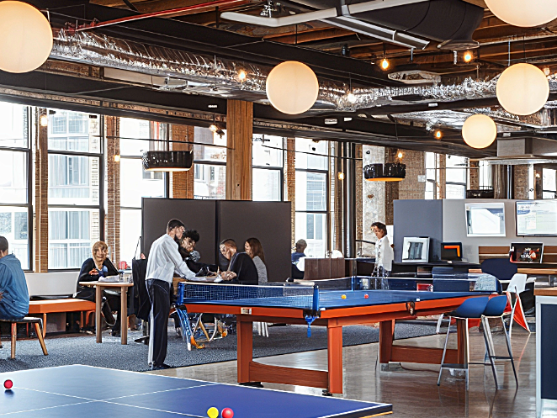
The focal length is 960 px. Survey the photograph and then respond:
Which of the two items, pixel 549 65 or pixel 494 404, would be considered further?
pixel 549 65

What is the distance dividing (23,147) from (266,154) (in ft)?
19.5

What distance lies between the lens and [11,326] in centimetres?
1199

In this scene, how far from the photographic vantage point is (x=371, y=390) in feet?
28.4

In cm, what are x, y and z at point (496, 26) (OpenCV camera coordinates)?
(260, -217, 1158)

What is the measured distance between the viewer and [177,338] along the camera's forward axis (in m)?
13.3

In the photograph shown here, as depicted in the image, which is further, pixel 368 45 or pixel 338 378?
pixel 368 45

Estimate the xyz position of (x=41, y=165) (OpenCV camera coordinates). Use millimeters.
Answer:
(-3881, -715, 15778)

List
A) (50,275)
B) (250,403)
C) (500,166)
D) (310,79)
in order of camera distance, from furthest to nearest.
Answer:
(500,166)
(50,275)
(310,79)
(250,403)

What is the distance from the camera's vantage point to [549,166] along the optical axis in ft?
87.3

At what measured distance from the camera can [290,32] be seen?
11910 millimetres

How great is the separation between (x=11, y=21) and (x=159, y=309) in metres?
4.95

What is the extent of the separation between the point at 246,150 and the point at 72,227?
395 centimetres

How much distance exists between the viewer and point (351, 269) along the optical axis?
19.6m

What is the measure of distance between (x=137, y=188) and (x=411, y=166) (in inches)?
338

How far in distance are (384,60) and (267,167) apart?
26.6ft

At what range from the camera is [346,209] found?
2226 centimetres

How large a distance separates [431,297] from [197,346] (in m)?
3.97

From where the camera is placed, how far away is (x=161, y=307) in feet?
32.9

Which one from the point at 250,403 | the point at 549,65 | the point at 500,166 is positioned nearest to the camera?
the point at 250,403

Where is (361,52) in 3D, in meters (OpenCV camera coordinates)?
(1.17, -2.20, 13.68)

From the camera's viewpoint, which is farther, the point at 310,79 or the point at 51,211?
the point at 51,211

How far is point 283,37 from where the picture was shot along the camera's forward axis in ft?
40.9
